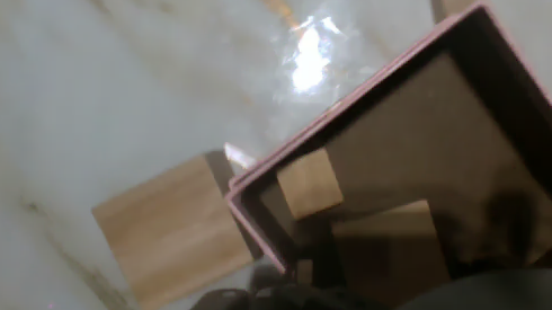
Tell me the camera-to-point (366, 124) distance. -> approx. 29.4 centimetres
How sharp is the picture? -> Somewhat soft and blurry
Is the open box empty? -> No, there are wooden blocks inside it.
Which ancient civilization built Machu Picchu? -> Machu Picchu was built by the Inca, though in the 15th century rather than in ancient times.
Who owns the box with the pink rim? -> I can't tell from the photo who owns it.
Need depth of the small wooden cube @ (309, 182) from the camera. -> approx. 26.5 centimetres
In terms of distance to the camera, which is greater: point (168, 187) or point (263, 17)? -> point (263, 17)
